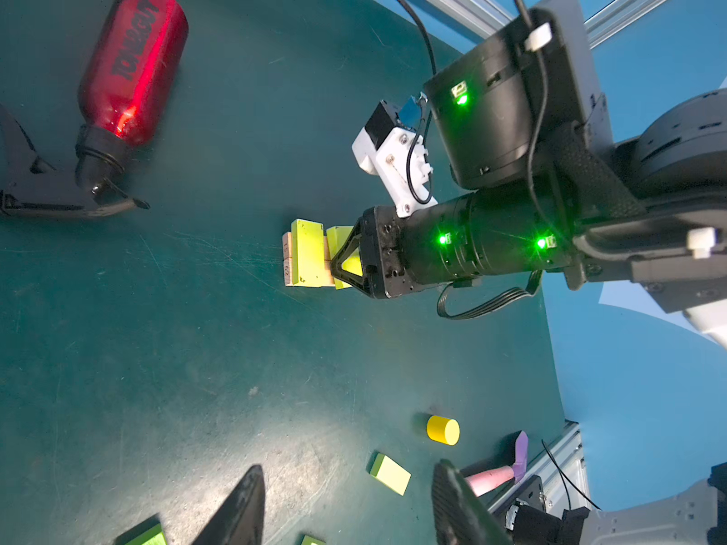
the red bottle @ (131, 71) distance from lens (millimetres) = 219
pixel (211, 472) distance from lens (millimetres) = 240
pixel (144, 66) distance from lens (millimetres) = 224
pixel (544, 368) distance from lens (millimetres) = 630
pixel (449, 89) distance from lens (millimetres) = 168
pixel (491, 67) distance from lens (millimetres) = 157
